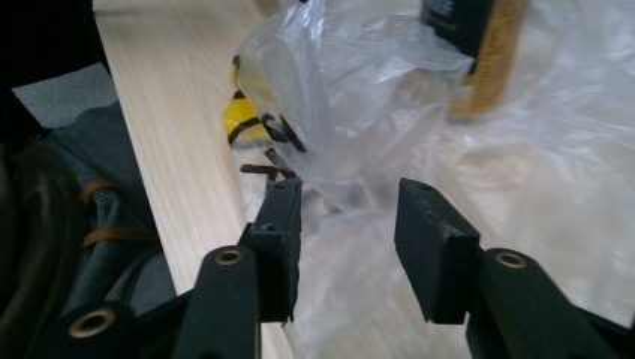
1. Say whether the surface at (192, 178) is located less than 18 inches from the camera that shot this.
Yes
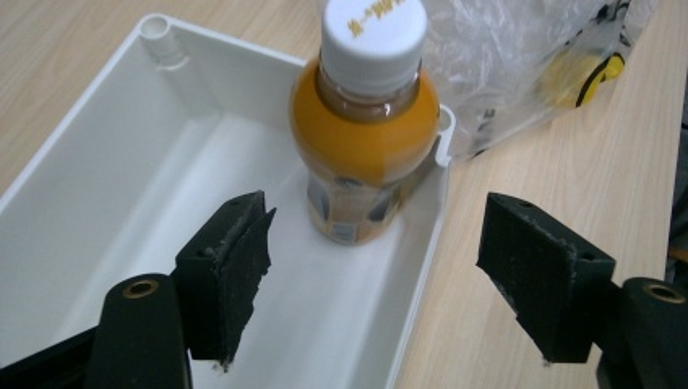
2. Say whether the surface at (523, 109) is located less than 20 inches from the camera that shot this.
Yes
